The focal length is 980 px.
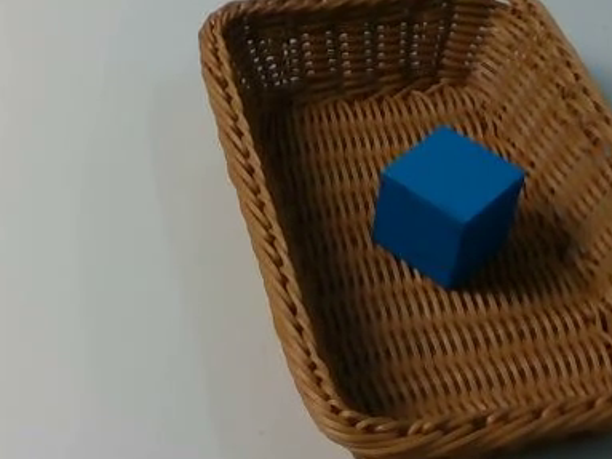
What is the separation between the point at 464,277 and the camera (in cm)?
50.2

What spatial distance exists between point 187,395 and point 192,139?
179 millimetres

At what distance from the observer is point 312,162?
0.561 meters

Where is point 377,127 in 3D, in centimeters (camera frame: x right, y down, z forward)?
(4.2, -6.0, 58.4)

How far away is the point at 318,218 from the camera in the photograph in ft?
1.741

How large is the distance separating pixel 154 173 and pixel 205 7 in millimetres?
161

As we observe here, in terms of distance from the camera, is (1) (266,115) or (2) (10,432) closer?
(2) (10,432)

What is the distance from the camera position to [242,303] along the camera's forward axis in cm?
50.1

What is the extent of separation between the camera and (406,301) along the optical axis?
49.7 centimetres

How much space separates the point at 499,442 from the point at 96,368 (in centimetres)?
19.6

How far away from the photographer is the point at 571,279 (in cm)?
51.2

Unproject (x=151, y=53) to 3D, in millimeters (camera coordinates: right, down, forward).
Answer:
(-100, -113, 633)

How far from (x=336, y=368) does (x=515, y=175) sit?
5.03 inches

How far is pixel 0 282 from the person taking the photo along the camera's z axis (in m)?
0.499

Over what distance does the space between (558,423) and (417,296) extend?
0.125 meters

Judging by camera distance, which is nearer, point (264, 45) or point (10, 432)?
point (10, 432)

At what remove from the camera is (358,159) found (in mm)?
565

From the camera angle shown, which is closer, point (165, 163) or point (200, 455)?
point (200, 455)

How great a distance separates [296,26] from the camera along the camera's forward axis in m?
0.573

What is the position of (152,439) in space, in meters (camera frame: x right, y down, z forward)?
(-0.071, 0.096, 0.444)

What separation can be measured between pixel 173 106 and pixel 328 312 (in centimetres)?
18.5
